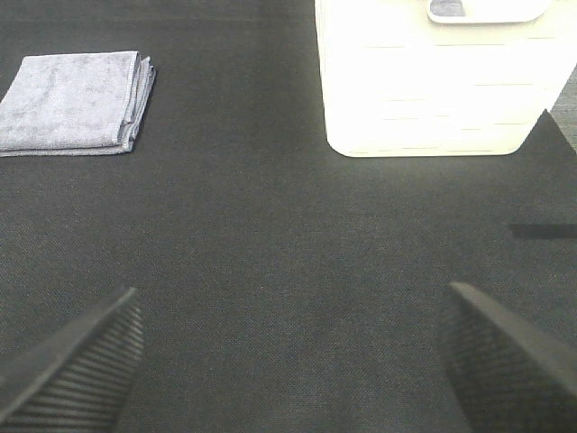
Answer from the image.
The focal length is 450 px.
distance from camera to the spot at pixel 179,167? No need to be exact. Answer: 483 millimeters
Who is nearer to the camera, the spot at pixel 540,158 or the spot at pixel 528,255? Answer: the spot at pixel 528,255
From where the camera is, is the spot at pixel 48,233 the more distant one compared to the spot at pixel 62,58? True or false? Answer: false
So how far away from us is the spot at pixel 137,234 in this picture? No need to be exact. Answer: 429 millimeters
Please tell me the depth of the spot at pixel 206,332 as seen from the camera. No need to be exact. Answer: 367 millimeters
Length of the straight line joining the spot at pixel 528,255 and the spot at pixel 540,158? No need to be exact. Answer: 132 millimeters
